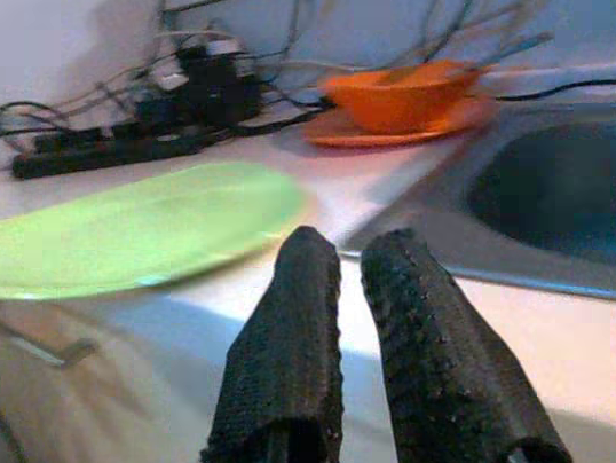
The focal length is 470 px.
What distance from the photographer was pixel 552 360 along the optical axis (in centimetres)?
15.5

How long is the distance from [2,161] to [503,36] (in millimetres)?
738

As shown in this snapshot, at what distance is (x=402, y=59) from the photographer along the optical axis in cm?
63.7

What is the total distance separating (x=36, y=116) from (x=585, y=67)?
78.4 cm

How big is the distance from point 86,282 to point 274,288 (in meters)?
0.203

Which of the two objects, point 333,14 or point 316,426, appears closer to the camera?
point 316,426

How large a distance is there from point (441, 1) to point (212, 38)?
1.376 feet

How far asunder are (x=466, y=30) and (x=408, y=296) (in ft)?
1.972

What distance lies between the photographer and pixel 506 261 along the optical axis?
218 millimetres

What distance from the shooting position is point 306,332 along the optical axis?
67mm

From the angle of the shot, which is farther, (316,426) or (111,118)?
(111,118)

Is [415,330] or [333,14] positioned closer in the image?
[415,330]

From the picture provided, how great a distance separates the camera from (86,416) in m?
0.460

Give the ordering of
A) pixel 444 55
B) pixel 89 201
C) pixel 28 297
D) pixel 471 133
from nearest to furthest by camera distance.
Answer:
pixel 28 297 → pixel 89 201 → pixel 471 133 → pixel 444 55

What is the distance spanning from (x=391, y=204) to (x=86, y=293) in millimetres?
195

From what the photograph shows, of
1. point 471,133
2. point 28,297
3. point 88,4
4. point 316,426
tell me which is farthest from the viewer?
point 88,4

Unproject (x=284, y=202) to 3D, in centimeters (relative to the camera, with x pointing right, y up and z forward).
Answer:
(-1.6, 2.1, 32.4)

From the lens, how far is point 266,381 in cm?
6.1

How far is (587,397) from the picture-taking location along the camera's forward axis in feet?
0.458

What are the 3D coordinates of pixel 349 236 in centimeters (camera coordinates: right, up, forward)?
(2.5, -0.3, 27.5)

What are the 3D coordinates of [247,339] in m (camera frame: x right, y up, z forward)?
(-0.009, -0.017, 0.071)

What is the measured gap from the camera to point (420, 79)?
55.9 cm

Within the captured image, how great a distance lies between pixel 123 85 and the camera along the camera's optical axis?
32.79 inches
